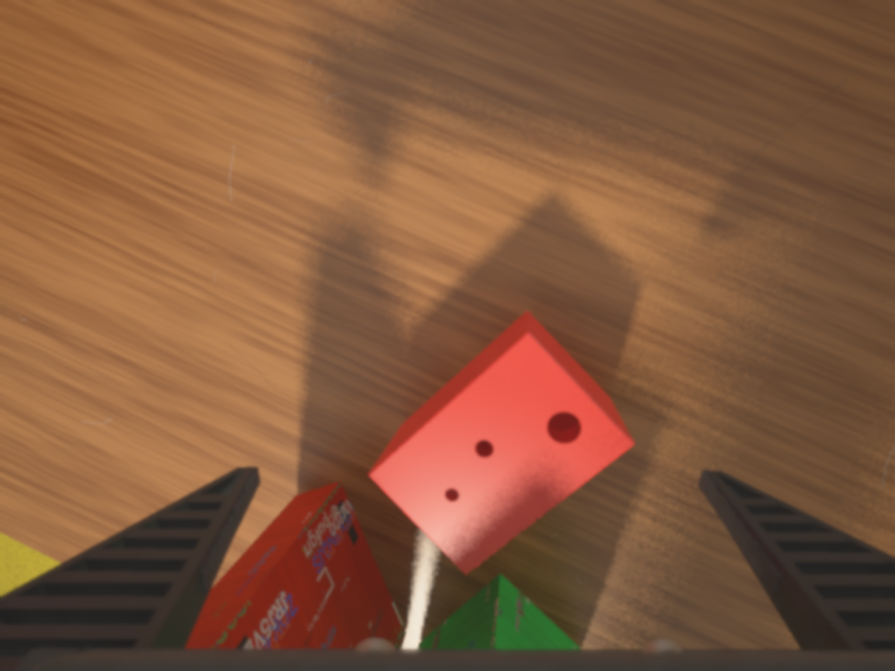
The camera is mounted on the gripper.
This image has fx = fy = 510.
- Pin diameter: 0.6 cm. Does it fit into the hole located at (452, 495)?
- No.
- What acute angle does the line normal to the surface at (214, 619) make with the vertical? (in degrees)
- About 90 degrees.
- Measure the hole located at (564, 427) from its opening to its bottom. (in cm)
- About 1.0 cm.
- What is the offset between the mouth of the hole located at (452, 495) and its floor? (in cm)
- About 0.3 cm.
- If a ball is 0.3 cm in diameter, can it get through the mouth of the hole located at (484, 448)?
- Yes.
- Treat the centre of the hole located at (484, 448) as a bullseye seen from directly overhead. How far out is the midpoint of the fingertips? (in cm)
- About 0.4 cm.
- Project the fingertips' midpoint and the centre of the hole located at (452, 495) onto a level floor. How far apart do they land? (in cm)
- About 2.1 cm.
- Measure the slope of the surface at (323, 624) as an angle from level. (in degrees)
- About 90 degrees.
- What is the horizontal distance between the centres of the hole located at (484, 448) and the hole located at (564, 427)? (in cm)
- About 2.2 cm.
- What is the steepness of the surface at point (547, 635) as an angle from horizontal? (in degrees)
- About 90 degrees.
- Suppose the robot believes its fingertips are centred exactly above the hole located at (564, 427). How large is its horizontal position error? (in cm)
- About 2.0 cm.
